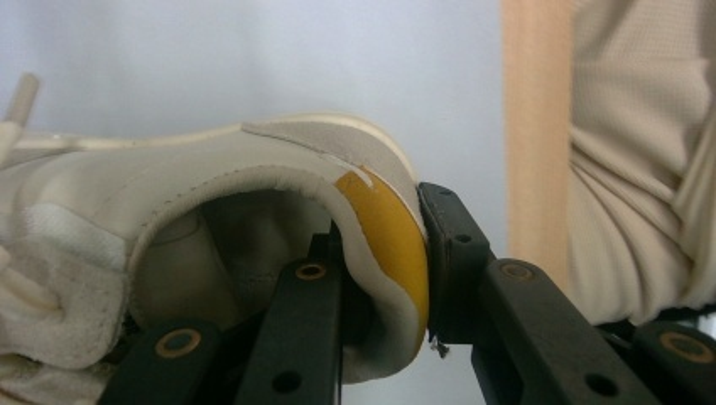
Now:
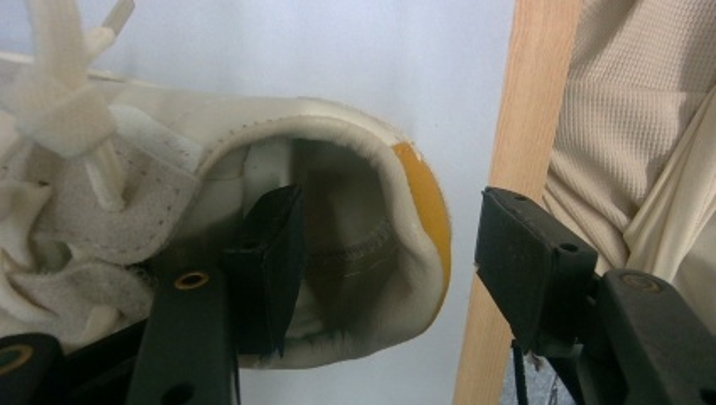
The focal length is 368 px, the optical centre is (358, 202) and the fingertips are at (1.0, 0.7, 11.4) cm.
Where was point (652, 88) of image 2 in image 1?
[675, 58]
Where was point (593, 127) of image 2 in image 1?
[618, 105]
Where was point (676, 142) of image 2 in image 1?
[709, 109]
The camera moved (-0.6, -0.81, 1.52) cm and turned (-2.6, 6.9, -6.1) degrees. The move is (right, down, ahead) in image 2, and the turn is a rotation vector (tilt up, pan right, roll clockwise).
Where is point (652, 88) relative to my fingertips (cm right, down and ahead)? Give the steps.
In image 1: (675, 58)
Lens distortion: small
Without the rotation = (675, 58) rotated by (2.6, -6.9, 6.1) degrees = (622, 83)
Disparity in x = 622 - 652 = -30 px
Pixels from centre = 622 - 358 = 264 px
Depth = (focal length × move right - pixels from centre × move ahead) / disparity = (368 × (-0.6) - 264 × 1.52) / (-30) = (-220.8 - 401.28) / (-30) = -622.08 / (-30) = 20.7 cm
Right of the camera ≈ 16.8 cm
Down from the camera ≈ -6.5 cm
Offset = (right, down, depth) - fingertips = (16.8, -6.5, 20.7) - (1.0, 0.7, 11.4) = (15.8, -7.2, 9.3) cm
Between the fingers? no
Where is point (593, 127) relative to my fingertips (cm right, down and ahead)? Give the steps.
In image 1: (618, 105)
Lens distortion: small
Without the rotation = (618, 105) rotated by (2.6, -6.9, 6.1) degrees = (568, 119)
Disparity in x = 568 - 593 = -25 px
Pixels from centre = 568 - 358 = 210 px
Depth = (focal length × move right - pixels from centre × move ahead) / disparity = (368 × (-0.6) - 210 × 1.52) / (-25) = (-220.8 - 319.2) / (-25) = -540 / (-25) = 21.6 cm
Right of the camera ≈ 14.0 cm
Down from the camera ≈ -4.5 cm
Offset = (right, down, depth) - fingertips = (14.0, -4.5, 21.6) - (1.0, 0.7, 11.4) = (13.0, -5.2, 10.2) cm
Between the fingers? no
